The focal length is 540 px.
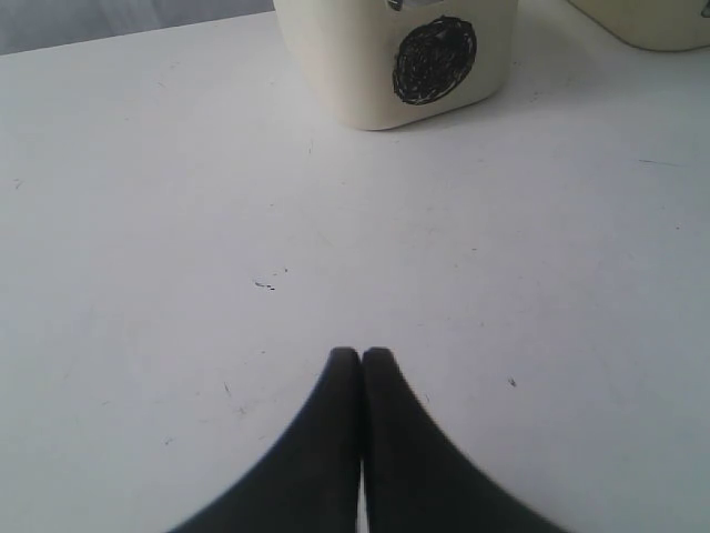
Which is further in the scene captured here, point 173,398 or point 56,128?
point 56,128

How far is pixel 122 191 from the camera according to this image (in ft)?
1.372

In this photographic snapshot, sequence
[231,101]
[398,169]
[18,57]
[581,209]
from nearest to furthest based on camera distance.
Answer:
[581,209]
[398,169]
[231,101]
[18,57]

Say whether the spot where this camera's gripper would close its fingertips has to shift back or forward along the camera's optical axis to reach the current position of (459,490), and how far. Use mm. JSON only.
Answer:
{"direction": "back", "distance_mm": 52}

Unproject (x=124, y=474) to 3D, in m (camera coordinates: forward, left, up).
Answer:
(0.248, 0.103, -0.105)

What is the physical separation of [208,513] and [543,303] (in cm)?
25.7

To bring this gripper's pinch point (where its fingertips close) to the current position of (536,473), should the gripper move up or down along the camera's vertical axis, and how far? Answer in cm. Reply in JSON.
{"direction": "down", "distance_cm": 6.3}

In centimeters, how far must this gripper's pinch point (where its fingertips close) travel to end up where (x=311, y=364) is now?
16.4

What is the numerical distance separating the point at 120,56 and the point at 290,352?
1.576 feet

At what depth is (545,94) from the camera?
451 millimetres

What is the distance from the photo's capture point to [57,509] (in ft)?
0.788

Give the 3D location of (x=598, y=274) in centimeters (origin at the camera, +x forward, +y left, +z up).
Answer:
(30.2, -13.5, -1.8)

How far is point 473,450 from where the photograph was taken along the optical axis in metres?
0.237

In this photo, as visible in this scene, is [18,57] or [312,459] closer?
[312,459]

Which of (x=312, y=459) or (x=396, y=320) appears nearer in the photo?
(x=312, y=459)

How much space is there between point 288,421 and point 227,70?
1.332 ft

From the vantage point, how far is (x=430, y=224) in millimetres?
349

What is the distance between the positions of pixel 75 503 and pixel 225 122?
324 mm

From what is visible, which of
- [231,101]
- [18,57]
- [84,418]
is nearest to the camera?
[84,418]

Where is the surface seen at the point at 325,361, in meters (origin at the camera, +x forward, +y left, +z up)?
(0.280, 0.014, -0.061)

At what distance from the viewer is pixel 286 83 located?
0.521 metres

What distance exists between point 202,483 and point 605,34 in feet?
1.658

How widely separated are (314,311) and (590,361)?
0.468 feet

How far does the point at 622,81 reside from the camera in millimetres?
451

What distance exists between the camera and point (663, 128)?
398mm

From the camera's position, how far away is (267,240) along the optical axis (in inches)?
14.04

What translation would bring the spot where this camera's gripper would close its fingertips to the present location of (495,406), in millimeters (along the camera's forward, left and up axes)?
(131, -63, -43)
